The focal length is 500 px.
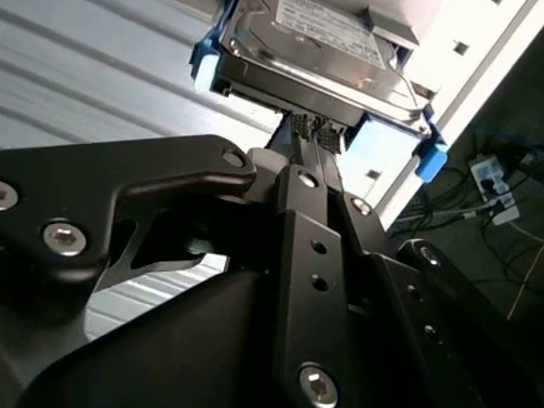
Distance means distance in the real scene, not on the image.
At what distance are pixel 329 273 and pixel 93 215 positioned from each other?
0.137 feet

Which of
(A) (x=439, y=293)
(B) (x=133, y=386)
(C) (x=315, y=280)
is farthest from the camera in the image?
(A) (x=439, y=293)

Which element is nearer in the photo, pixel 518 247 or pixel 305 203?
pixel 305 203

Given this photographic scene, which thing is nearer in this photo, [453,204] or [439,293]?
[439,293]

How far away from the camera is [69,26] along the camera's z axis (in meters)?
0.348

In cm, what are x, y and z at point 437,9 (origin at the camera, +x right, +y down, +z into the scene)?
(11.0, -12.9, 32.2)

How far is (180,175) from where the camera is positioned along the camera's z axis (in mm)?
98

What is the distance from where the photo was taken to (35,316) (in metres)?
0.070

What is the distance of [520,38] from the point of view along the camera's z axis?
33.8cm

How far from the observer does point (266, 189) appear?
121mm

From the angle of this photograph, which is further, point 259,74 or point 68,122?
point 68,122

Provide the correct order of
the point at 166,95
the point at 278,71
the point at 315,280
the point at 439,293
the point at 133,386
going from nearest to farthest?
the point at 133,386, the point at 315,280, the point at 439,293, the point at 278,71, the point at 166,95

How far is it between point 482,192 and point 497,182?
5.0 centimetres

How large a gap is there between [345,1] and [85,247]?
29.5 centimetres

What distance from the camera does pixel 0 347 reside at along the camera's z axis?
66 millimetres

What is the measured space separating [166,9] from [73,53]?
0.266 feet

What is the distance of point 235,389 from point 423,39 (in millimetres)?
321

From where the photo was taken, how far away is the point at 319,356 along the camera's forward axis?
0.070 metres

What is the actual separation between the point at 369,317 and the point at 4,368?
0.202 feet

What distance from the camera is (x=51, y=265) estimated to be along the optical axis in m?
0.067

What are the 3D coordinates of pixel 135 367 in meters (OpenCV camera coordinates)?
(-0.018, 0.021, 0.064)

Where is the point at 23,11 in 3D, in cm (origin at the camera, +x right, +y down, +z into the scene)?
(-17.7, -13.7, 34.2)

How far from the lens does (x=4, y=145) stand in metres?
0.410
